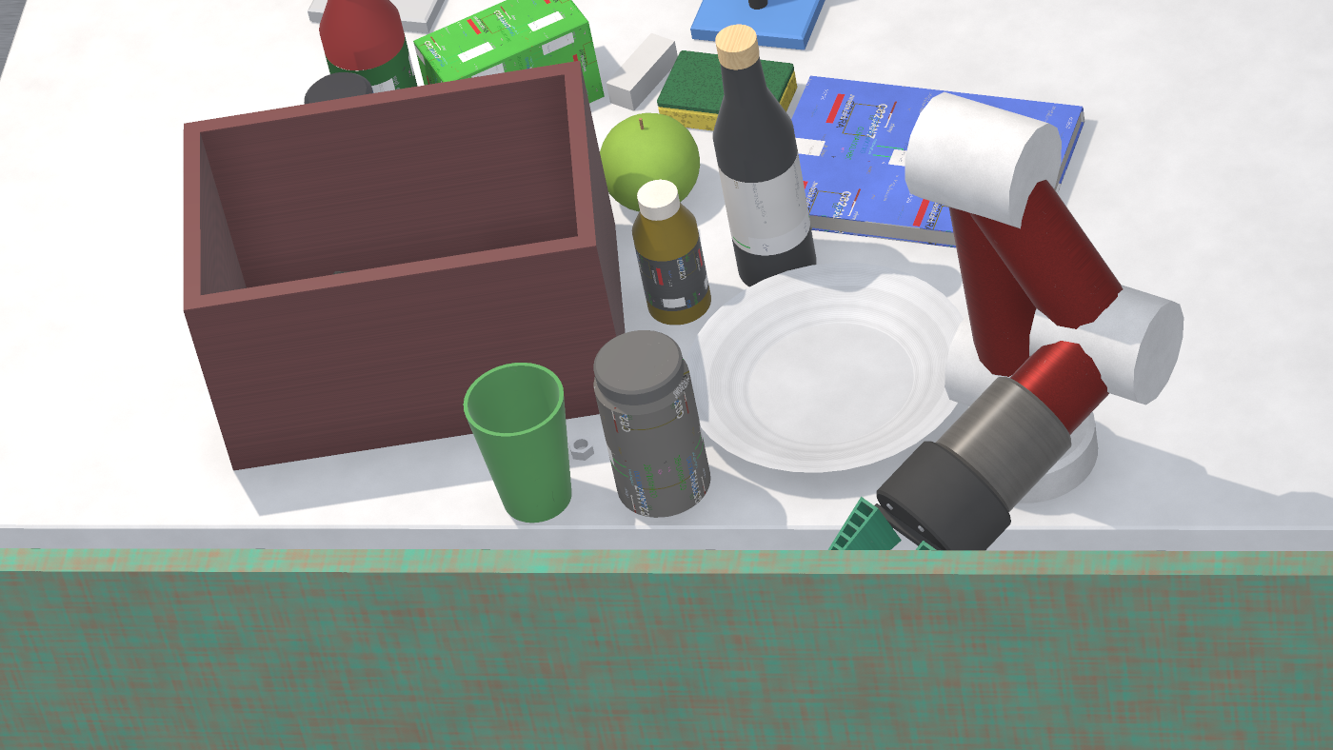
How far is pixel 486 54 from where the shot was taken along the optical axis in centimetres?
364.2

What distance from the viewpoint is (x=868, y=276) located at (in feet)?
11.478

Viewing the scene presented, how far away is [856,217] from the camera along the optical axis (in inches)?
139.67

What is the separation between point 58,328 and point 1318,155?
972mm

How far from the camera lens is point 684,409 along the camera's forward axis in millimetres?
3319

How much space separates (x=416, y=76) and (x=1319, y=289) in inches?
30.24

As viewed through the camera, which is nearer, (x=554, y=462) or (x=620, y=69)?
(x=554, y=462)

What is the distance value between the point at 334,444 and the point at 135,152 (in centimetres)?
40.0

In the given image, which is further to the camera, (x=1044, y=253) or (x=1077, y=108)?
(x=1077, y=108)

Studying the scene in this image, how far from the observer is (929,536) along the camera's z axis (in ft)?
10.297

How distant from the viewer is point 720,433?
11.181ft

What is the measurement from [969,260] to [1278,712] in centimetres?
39.3

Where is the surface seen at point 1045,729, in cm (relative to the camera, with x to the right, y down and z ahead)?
(24.7, 23.1, 305.8)

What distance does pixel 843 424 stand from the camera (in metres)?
3.417

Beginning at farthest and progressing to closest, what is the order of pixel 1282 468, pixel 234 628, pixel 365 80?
1. pixel 365 80
2. pixel 1282 468
3. pixel 234 628

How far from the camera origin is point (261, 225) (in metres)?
3.564

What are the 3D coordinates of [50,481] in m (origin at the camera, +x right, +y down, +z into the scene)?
(-0.459, 0.079, 3.502)
